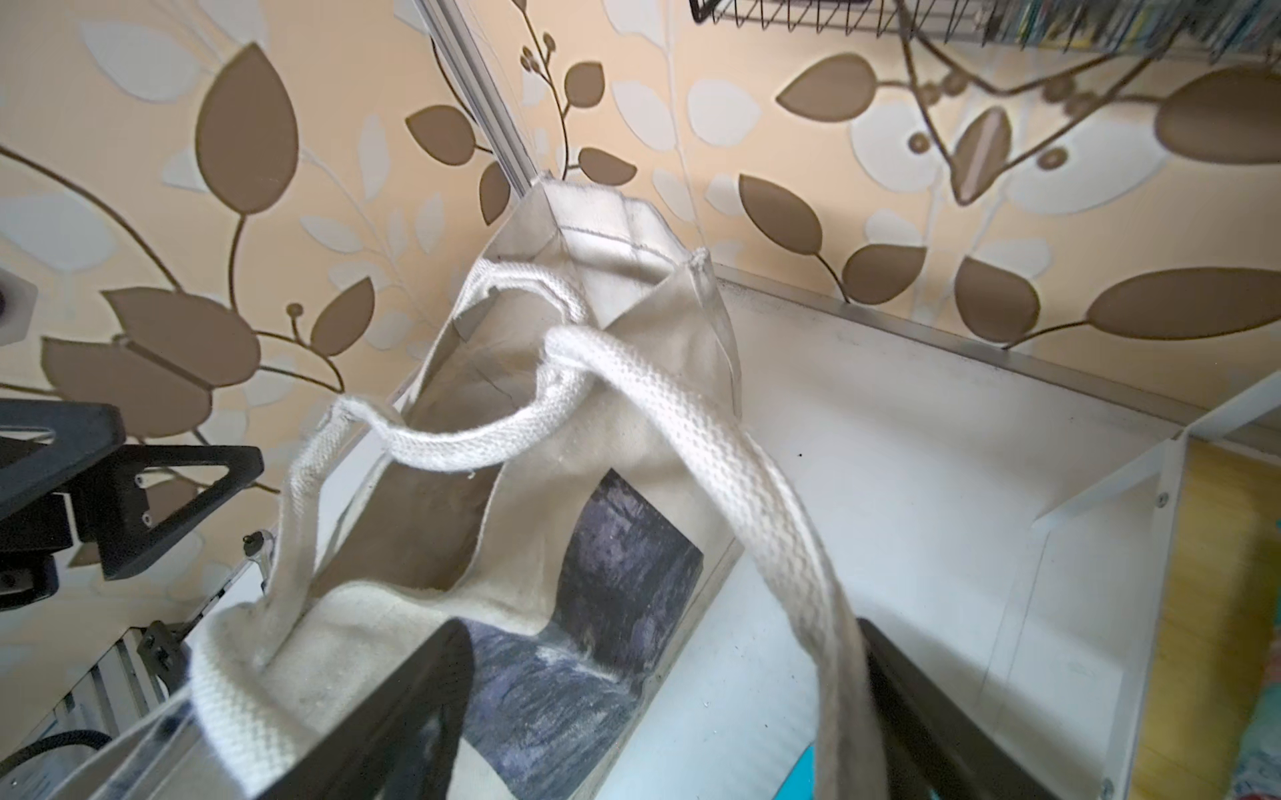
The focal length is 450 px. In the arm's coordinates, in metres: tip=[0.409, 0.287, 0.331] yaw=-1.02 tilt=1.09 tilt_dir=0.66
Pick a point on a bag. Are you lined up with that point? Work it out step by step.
Bag: at (616, 473)
Where the gripper would land if lowered straight down: (743, 702)
Gap right in the picture ≈ -0.032 m
Gap up in the picture ≈ 0.074 m
Picture right, in the arm's axes = (cos(yaw), sin(yaw)) = (cos(-1.02), sin(-1.02)) = (0.523, -0.852)
Picture up, in the arm's axes = (-sin(yaw), cos(yaw)) = (0.852, 0.523)
Move = gap right × picture right + gap up × picture up = -0.032 × (0.523, -0.852) + 0.074 × (0.852, 0.523) = (0.046, 0.066) m
Goal = tip + move = (0.409, 0.287) + (0.046, 0.066) = (0.455, 0.353) m
Length of the move = √(0.046² + 0.066²) = 0.080 m
Lined up (within 0.02 m)? 0.080 ≥ 0.02, so no
